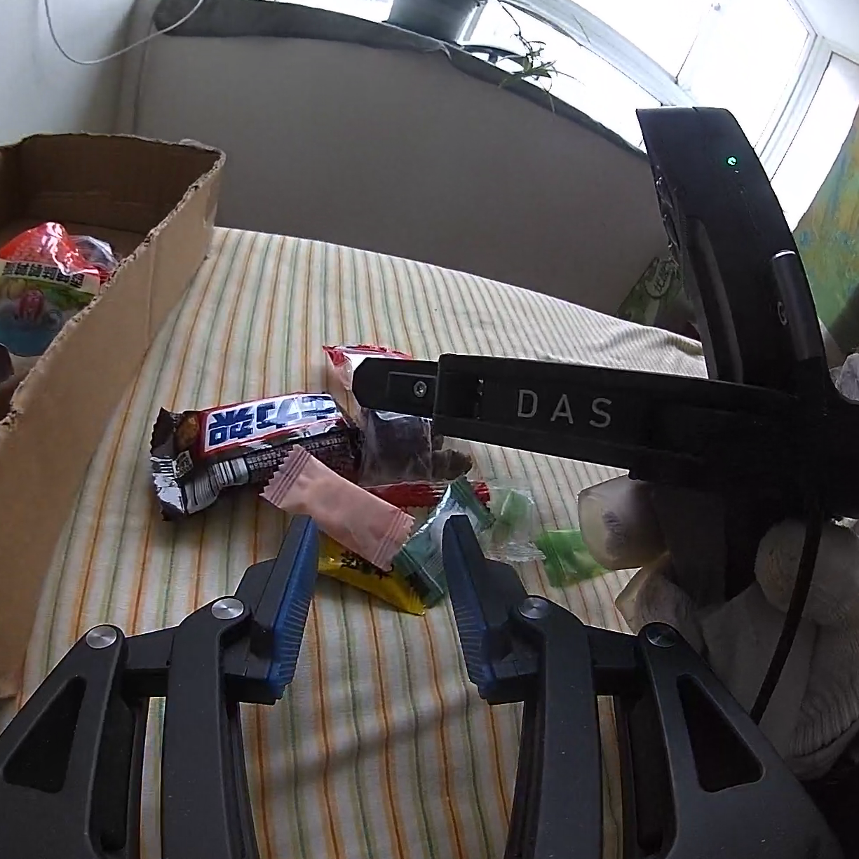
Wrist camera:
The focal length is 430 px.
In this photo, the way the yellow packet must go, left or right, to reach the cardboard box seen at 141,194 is left.
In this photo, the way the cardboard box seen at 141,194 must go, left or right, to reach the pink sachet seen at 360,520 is right.
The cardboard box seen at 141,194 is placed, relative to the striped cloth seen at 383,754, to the left in this shot.
